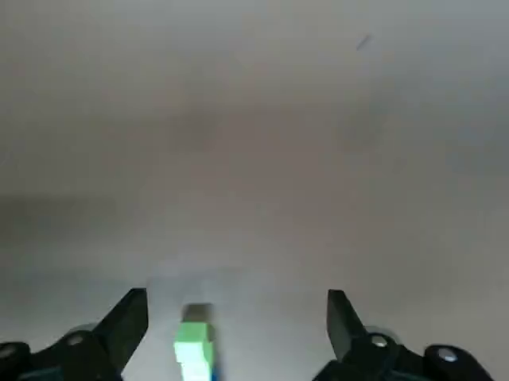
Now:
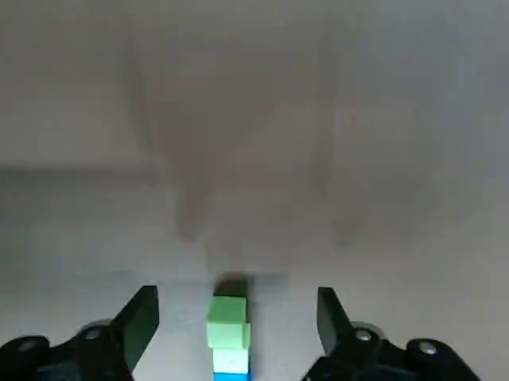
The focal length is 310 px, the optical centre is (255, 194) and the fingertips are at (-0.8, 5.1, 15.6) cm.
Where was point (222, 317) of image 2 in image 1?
[188, 337]
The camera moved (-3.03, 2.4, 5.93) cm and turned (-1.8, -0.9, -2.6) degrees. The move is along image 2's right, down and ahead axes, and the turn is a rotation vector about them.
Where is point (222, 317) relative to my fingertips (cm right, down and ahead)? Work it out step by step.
In image 1: (188, 337)
Lens distortion: small
With the camera's turn undone = (188, 337) rotated by (1.8, 0.9, 2.6) degrees = (188, 322)
Parallax in x = 188 - 222 = -34 px
Pixels from centre = 188 - 255 = -67 px
Depth = (focal length · move right - pixels from centre · move ahead) / parallax = (310 · (-3.03) - (-67) · 5.93) / (-34) = (-939.3 - (-397.31)) / (-34) = -541.99 / (-34) = 15.9 cm
Right of the camera = (x - centre x) · depth / focal length = (222 - 255) · 15.9 / 310 = -1.7 cm
Down from the camera = (y - centre y) · depth / focal length = (317 - 194) · 15.9 / 310 = 6.3 cm
Offset = (right, down, depth) - fingertips = (-1.7, 6.3, 15.9) - (-0.8, 5.1, 15.6) = (-0.9, 1.2, 0.3) cm
Would the fingertips close on that exact spot? maybe
